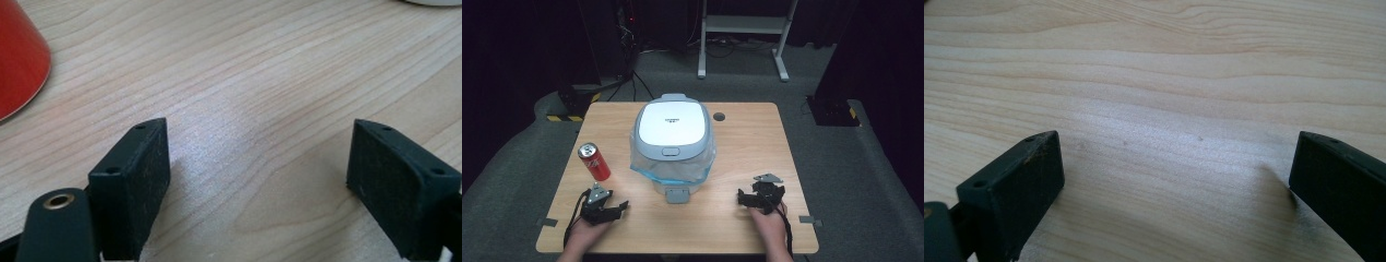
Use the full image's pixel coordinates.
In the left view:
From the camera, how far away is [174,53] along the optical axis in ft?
0.438

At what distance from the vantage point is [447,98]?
0.124 m

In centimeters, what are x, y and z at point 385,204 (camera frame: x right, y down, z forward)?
(3.9, 1.8, 7.5)

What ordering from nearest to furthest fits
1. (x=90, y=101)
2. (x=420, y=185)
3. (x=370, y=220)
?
(x=420, y=185) → (x=370, y=220) → (x=90, y=101)

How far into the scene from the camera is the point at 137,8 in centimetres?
14.7

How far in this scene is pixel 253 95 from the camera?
12.3 centimetres

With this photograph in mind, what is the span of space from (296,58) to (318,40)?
1.6cm

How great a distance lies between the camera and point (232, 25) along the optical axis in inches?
5.62

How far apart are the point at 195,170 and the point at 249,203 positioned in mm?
22

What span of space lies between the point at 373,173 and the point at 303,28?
0.088 meters

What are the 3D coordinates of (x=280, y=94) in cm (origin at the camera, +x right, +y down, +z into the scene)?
(2.0, -1.5, 12.4)

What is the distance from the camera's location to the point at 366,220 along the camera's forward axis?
99 mm

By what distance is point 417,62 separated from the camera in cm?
13.3

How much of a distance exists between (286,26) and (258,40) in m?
0.017

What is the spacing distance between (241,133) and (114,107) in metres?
0.052

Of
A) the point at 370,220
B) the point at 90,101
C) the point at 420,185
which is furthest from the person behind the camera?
the point at 90,101

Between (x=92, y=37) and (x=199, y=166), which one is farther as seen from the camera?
(x=92, y=37)

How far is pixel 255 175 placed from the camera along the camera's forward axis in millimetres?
106

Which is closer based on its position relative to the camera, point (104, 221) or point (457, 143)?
point (104, 221)

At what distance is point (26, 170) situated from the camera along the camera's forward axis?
0.346ft

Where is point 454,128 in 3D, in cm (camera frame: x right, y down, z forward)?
(8.8, -0.1, 11.7)

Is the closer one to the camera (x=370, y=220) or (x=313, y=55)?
(x=370, y=220)

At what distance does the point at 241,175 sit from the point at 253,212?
0.013 metres
